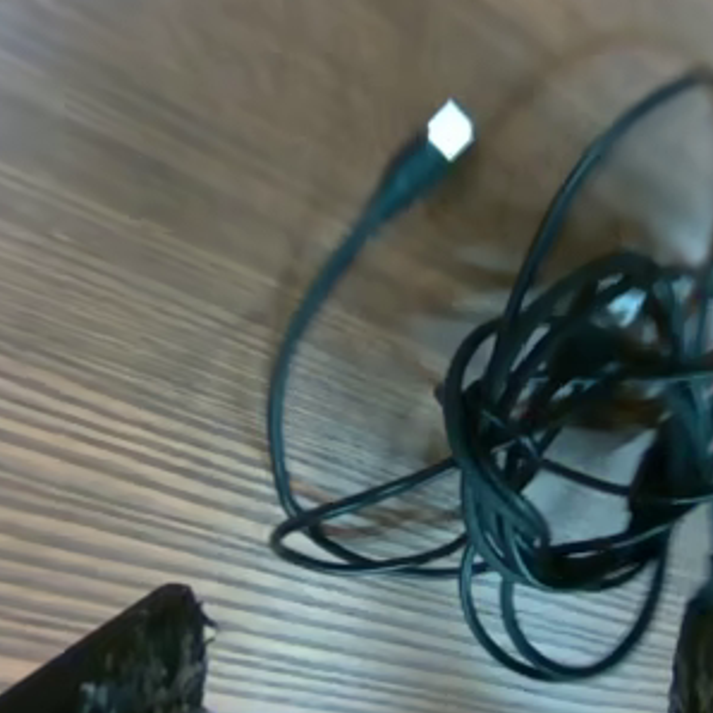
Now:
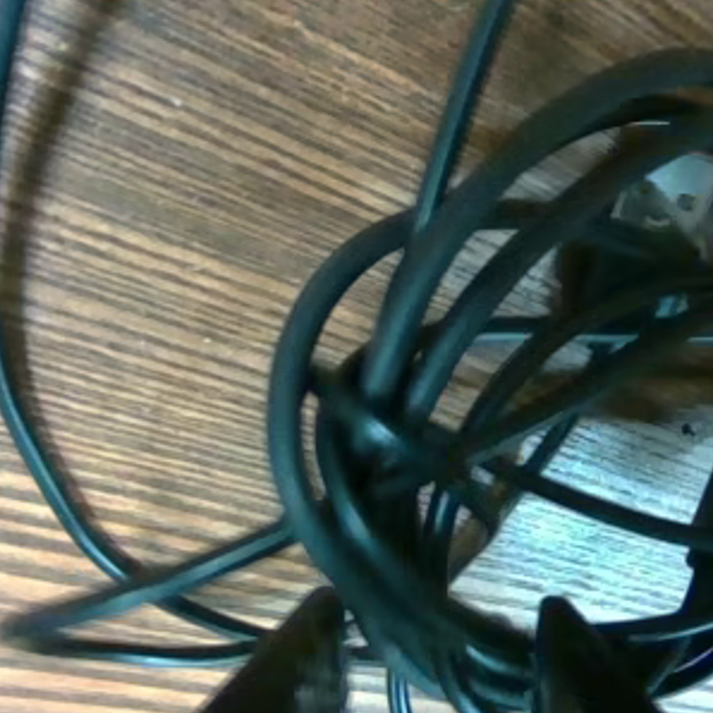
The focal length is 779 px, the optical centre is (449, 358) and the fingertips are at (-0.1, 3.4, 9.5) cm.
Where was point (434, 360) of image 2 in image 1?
[515, 387]
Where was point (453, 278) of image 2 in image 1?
[525, 348]
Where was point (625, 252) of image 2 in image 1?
[593, 340]
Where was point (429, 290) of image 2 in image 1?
[516, 354]
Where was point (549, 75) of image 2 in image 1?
[572, 258]
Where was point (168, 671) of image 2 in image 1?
[321, 575]
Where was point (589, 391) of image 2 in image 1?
[571, 408]
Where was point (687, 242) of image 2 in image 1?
[623, 335]
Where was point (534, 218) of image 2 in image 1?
[557, 322]
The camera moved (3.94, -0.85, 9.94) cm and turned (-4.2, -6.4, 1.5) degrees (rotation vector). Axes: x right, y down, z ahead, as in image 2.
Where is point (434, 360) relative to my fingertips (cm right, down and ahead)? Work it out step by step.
Match in image 1: (515, 387)
Lens distortion: small
Corrected for the turn = (515, 387) rotated by (4.2, 6.4, -1.5) degrees = (604, 327)
Parallax in x = 604 - 434 = 170 px
Pixels from centre = 604 - 449 = 155 px
Depth = (focal length * move right - pixels from centre * move ahead) / parallax = (779 * 3.94 - 155 * 9.94) / 170 = (3069.26 - 1540.7) / 170 = 1528.56 / 170 = 9.0 cm
Right of the camera = (x - centre x) * depth / focal length = (434 - 449) * 9.0 / 779 = -0.2 cm
Down from the camera = (y - centre y) * depth / focal length = (360 - 358) * 9.0 / 779 = 0.0 cm
From the fingertips = (right, down, depth) - fingertips = (-0.2, 0.0, 9.0) - (-0.1, 3.4, 9.5) = (-0.1, -3.4, -0.5) cm
Between the fingers? no
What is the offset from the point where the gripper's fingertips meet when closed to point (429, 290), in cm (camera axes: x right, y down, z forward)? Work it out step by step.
Match in image 1: (516, 354)
Lens distortion: small
Corrected for the turn = (516, 354) rotated by (4.2, 6.4, -1.5) degrees = (604, 293)
Parallax in x = 604 - 429 = 175 px
Pixels from centre = 604 - 449 = 155 px
Depth = (focal length * move right - pixels from centre * move ahead) / parallax = (779 * 3.94 - 155 * 9.94) / 175 = (3069.26 - 1540.7) / 175 = 1528.56 / 175 = 8.7 cm
Right of the camera = (x - centre x) * depth / focal length = (429 - 449) * 8.7 / 779 = -0.2 cm
Down from the camera = (y - centre y) * depth / focal length = (290 - 358) * 8.7 / 779 = -0.8 cm
From the fingertips = (right, down, depth) - fingertips = (-0.2, -0.8, 8.7) - (-0.1, 3.4, 9.5) = (-0.1, -4.2, -0.8) cm
Between the fingers? no
